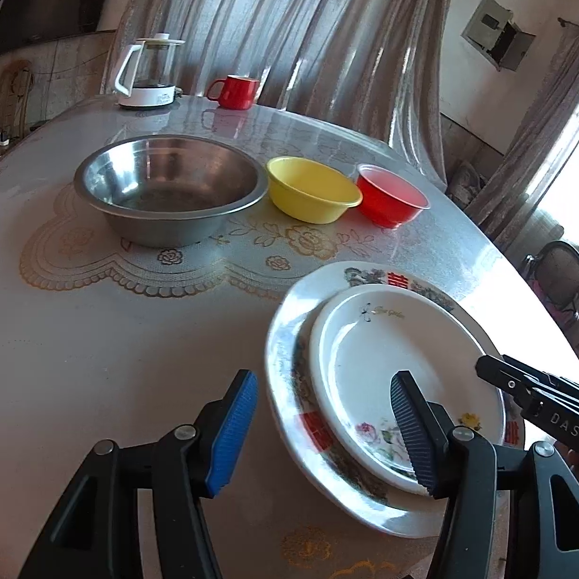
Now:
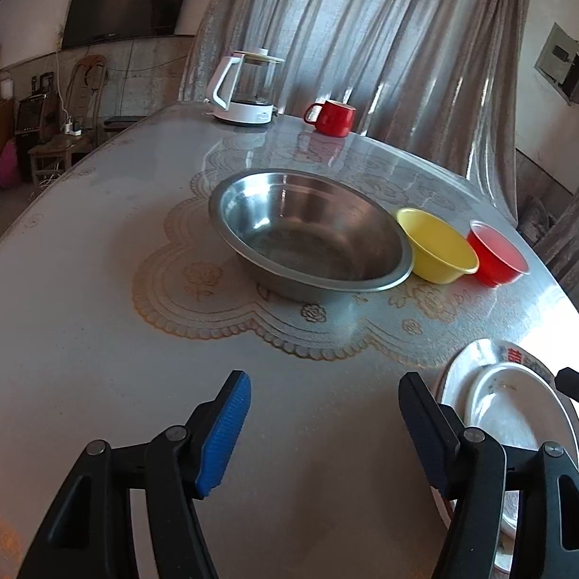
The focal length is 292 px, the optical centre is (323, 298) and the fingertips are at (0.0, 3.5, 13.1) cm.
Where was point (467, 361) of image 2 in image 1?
[319, 281]
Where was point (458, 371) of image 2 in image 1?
[304, 291]
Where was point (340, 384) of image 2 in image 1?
[184, 317]
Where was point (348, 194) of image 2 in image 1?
[207, 146]
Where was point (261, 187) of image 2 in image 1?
[127, 156]
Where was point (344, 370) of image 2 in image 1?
[192, 305]
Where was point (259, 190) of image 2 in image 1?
[126, 159]
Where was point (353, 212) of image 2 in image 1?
[214, 161]
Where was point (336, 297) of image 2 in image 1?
[190, 237]
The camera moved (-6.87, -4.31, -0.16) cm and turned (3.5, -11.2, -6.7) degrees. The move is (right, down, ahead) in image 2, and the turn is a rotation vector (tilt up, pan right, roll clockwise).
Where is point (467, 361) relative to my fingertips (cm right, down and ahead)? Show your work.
In image 1: (319, 281)
Lens distortion: too large to triangulate
Estimated depth ≈ 19.1 cm
Right of the camera ≈ 10.5 cm
Down from the camera ≈ 4.6 cm
Offset = (right, down, depth) - fingertips = (10.5, 4.6, 19.1) - (0.0, 3.5, 13.1) = (10.5, 1.1, 6.0) cm
Would closing now pinch that exact spot? no
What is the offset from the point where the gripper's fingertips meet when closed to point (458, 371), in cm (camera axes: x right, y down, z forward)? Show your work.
In image 1: (304, 291)
Lens distortion: too large to triangulate
Estimated depth ≈ 18.1 cm
Right of the camera ≈ 9.3 cm
Down from the camera ≈ 5.0 cm
Offset = (right, down, depth) - fingertips = (9.3, 5.0, 18.1) - (0.0, 3.5, 13.1) = (9.3, 1.5, 5.0) cm
Would closing now pinch that exact spot? no
